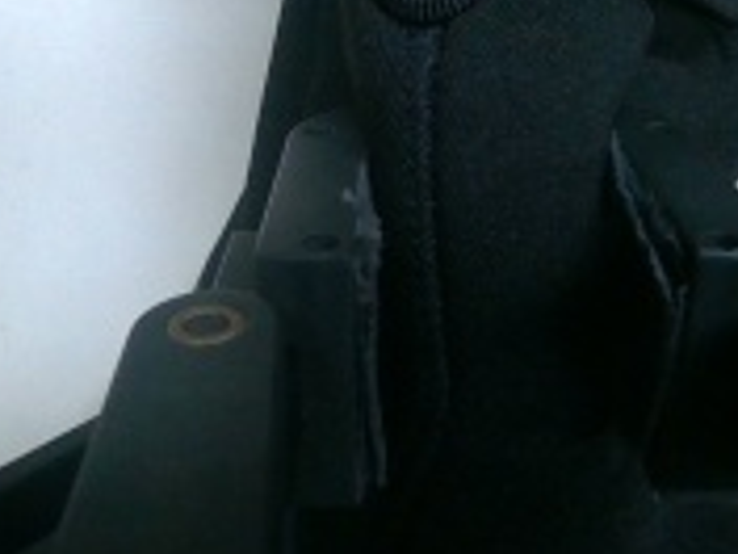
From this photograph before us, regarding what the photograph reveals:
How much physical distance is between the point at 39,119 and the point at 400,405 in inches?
3.98

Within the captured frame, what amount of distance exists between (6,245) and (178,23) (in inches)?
1.98

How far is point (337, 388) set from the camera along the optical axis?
83mm

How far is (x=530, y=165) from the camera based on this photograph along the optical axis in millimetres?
91

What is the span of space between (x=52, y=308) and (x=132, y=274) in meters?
0.015

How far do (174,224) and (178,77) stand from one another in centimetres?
2.7

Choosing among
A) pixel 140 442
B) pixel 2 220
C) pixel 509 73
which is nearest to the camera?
pixel 140 442

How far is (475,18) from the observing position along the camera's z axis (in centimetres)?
8.8

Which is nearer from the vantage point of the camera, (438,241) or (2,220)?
(438,241)

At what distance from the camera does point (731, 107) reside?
116 millimetres

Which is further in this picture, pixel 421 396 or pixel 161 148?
pixel 161 148

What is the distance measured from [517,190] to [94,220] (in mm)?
101

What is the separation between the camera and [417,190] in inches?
3.56

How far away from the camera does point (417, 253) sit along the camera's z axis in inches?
3.61

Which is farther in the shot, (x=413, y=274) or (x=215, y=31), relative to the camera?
(x=215, y=31)

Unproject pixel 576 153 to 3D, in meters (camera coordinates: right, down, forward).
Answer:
(0.021, -0.013, 0.092)

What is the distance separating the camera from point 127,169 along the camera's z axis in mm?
168

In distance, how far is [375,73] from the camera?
90 millimetres

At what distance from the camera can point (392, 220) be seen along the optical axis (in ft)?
0.302

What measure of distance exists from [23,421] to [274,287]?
10.8 centimetres

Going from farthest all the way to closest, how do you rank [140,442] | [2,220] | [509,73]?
1. [2,220]
2. [509,73]
3. [140,442]

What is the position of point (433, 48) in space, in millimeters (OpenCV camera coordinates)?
(6, -23, 88)

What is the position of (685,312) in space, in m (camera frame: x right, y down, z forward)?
(0.028, 0.003, 0.080)
